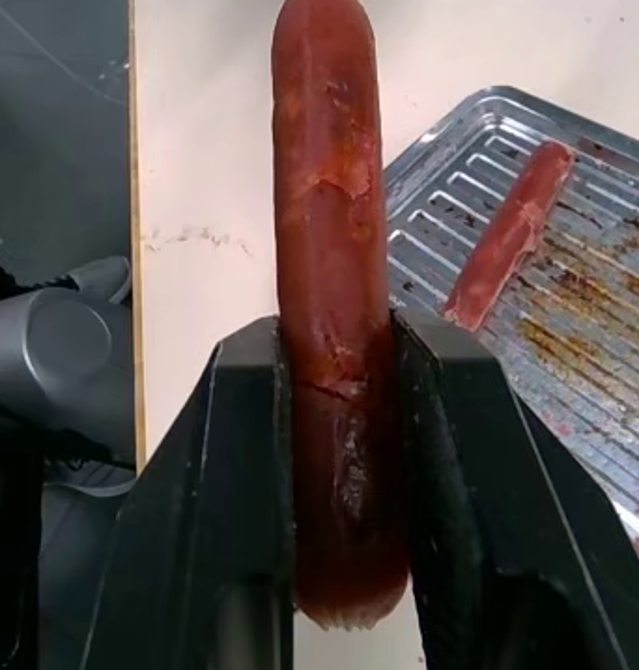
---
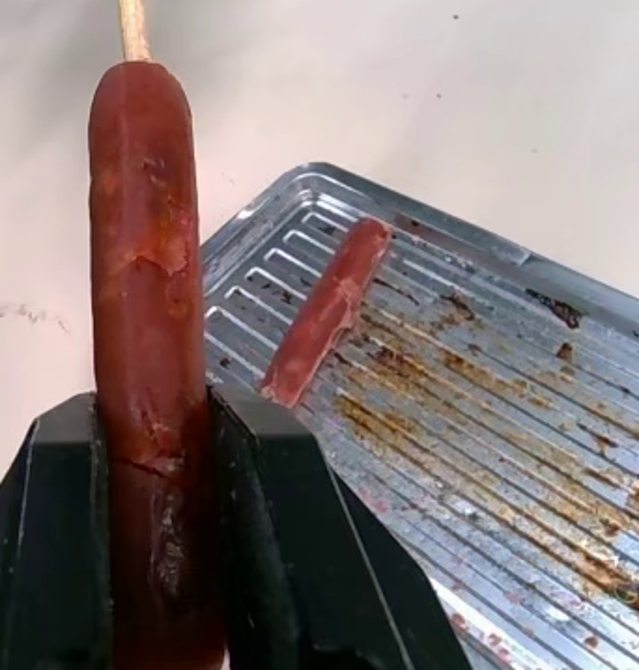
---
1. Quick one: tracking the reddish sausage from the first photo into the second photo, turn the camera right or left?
left
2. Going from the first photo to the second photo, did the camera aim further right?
yes
